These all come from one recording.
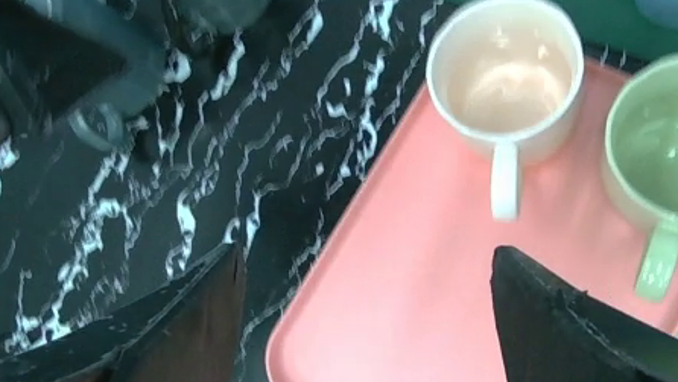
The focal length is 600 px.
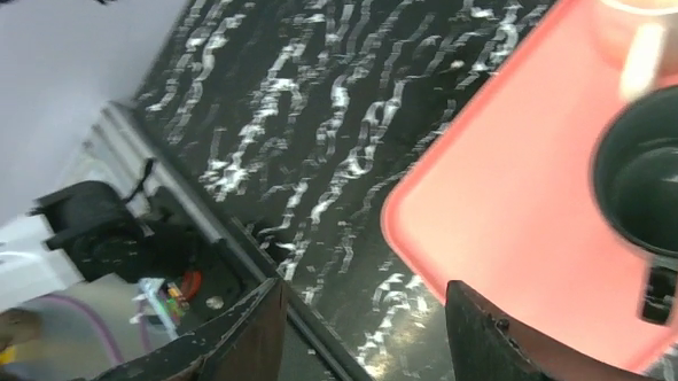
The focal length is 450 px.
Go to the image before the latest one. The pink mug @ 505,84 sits 30.2 cm from the gripper's fingertips.
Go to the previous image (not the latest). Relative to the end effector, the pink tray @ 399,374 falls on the right.
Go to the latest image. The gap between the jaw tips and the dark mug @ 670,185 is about 24.5 cm.
